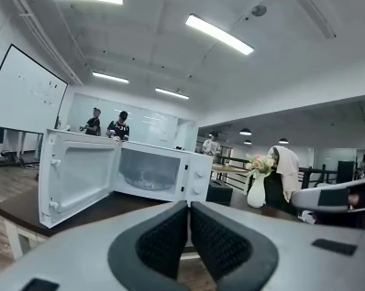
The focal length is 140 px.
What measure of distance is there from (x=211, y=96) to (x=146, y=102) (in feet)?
9.198

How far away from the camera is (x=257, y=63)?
127.72 inches

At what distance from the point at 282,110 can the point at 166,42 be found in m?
3.531

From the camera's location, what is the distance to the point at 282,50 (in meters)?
2.423

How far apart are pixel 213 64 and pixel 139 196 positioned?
4.523 meters

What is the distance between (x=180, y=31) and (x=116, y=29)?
180.0 centimetres

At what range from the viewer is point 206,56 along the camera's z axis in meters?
3.567

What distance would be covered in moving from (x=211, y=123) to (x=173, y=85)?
91.44 inches

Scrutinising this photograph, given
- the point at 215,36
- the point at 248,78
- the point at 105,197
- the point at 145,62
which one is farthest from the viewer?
the point at 145,62

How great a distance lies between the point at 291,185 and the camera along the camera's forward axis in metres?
0.921

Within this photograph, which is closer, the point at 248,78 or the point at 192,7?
the point at 192,7

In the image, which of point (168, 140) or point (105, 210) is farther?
point (168, 140)

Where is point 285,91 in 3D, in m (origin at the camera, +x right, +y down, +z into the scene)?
(2.357, -1.215, 2.553)

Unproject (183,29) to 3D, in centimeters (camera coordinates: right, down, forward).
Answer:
(0.9, -281.7, 268.6)

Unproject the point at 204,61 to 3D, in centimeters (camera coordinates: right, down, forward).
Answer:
(66.1, -264.4, 382.3)

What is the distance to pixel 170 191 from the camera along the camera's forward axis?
0.673 meters

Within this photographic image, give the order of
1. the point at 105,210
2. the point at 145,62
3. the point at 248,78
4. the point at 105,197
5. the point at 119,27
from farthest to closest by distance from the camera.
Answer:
the point at 145,62
the point at 248,78
the point at 119,27
the point at 105,197
the point at 105,210

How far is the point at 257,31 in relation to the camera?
2202mm

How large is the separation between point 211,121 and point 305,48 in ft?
13.091

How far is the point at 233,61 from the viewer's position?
3557 mm

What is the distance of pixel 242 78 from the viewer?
3871 mm

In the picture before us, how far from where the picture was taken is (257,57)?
3034 millimetres
